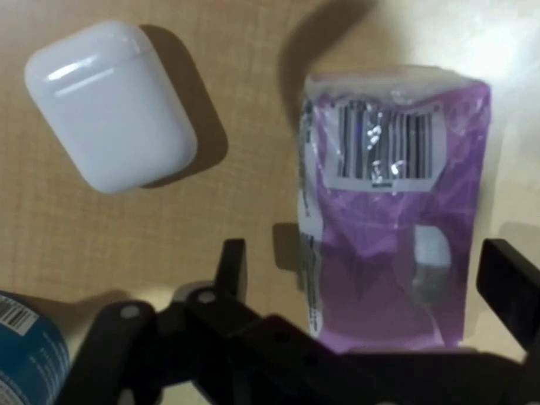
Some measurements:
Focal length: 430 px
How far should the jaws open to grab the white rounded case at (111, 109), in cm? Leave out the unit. 4.3
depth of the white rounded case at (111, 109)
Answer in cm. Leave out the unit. 14.4
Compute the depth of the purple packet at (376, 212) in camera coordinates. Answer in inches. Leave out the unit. 6.0
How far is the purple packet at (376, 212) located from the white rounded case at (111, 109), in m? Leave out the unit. 0.097
